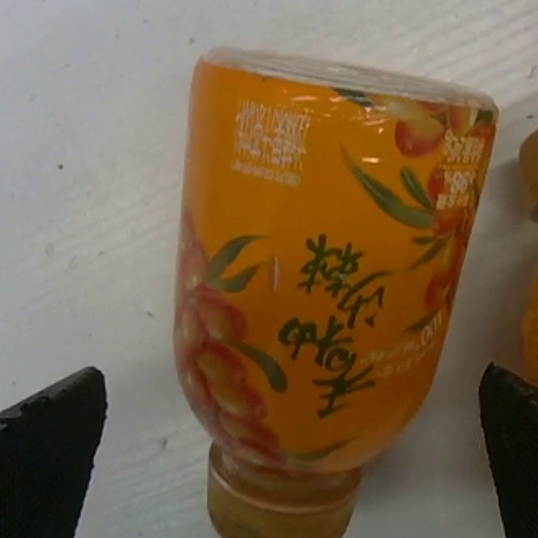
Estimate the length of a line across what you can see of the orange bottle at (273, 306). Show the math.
Actual span: about 5.6 cm
Endpoints: (176, 291), (442, 334)
Apparent span = sqrt((442 - 176)^2 + (334 - 291)^2) = 269 px
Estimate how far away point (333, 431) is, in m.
0.131
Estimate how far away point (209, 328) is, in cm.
12.7
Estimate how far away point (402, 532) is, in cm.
19.3
